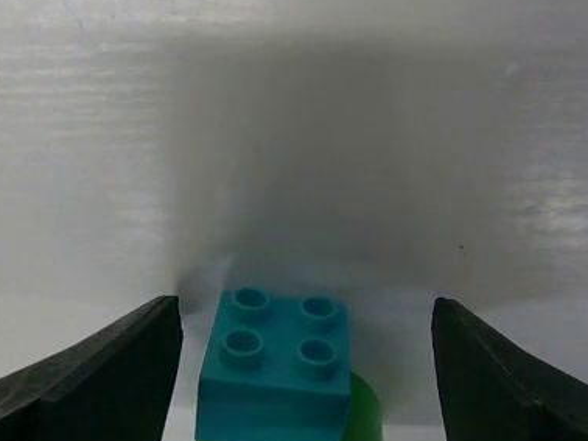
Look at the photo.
Query: how far is the cyan-on-green lego at (279, 404) from the table at (315, 53) in real life
Result: It's about 7.2 cm.
Query: how far is the spot at (585, 418) from the spot at (501, 290) in real life
Result: It's about 7.3 cm.
Query: how far is the spot at (350, 231) from the spot at (531, 229) in real life
Result: It's about 4.2 cm.
Query: how far is the spot at (470, 42) from the spot at (223, 120) in real life
Result: It's about 5.3 cm.
